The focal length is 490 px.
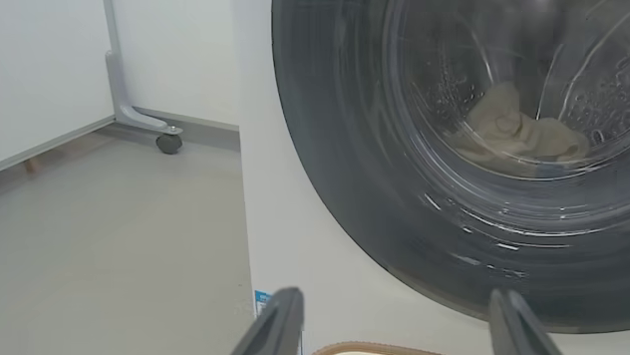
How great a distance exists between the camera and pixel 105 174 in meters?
1.255

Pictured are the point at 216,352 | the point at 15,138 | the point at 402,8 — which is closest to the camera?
the point at 402,8

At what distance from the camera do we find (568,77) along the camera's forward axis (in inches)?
17.20

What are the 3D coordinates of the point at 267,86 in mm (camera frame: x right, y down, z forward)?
(-44, -87, 498)

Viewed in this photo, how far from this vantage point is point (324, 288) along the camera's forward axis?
1.932 feet

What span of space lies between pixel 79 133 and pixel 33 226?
15.64 inches

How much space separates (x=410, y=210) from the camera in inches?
18.29

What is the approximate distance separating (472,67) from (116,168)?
1.040m

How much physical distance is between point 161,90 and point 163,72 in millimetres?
55

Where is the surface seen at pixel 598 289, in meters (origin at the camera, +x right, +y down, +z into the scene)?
(0.257, 0.101, 0.403)

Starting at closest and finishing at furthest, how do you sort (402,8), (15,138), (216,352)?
(402,8) → (216,352) → (15,138)

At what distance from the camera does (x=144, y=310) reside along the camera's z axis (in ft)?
2.679

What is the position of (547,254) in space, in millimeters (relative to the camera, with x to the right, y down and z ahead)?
(215, 71, 422)

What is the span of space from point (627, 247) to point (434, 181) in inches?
7.46

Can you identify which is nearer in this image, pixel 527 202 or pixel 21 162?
pixel 527 202

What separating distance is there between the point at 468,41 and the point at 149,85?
1.183 meters

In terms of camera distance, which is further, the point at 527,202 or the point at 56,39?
the point at 56,39

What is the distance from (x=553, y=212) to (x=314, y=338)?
34.9cm

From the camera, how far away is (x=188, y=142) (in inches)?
55.98

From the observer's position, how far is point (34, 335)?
0.769 meters

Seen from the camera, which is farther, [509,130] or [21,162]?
[21,162]

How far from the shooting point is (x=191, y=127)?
1.430 m

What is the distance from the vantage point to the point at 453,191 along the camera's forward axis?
485mm
